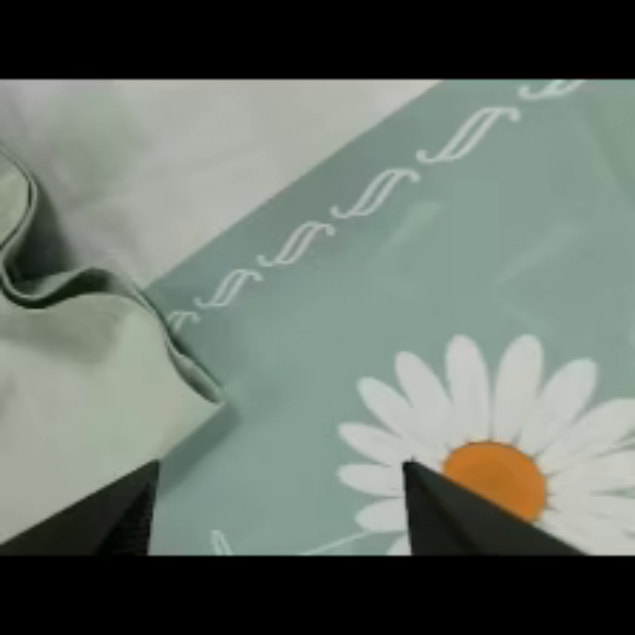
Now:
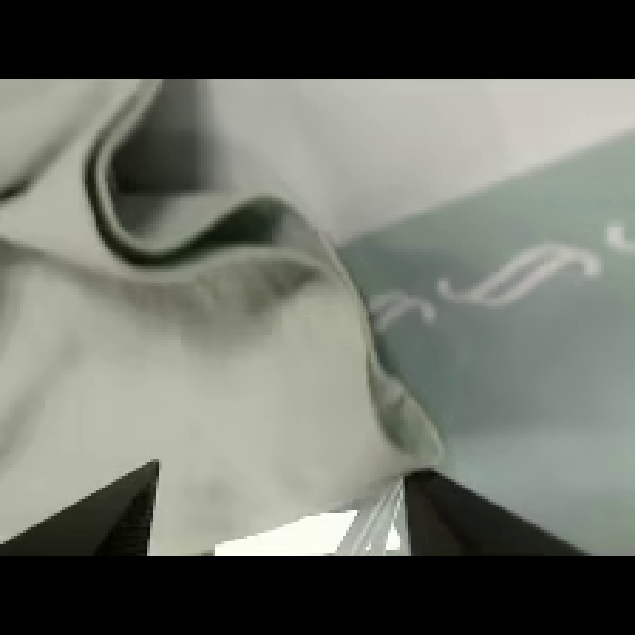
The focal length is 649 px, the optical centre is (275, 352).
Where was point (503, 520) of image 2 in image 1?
on the gripper
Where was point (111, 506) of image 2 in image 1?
on the gripper
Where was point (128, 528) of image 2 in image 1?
on the gripper
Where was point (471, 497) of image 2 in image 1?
on the gripper
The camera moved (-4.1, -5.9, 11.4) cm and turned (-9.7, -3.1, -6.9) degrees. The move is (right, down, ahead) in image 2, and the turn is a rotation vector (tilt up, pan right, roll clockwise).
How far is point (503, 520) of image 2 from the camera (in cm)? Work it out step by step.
Same point in image 1: it moves with the camera, so can't triangulate
Estimated depth ≈ 14.9 cm
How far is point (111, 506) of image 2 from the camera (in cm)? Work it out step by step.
Same point in image 1: it moves with the camera, so can't triangulate
Estimated depth ≈ 15.8 cm
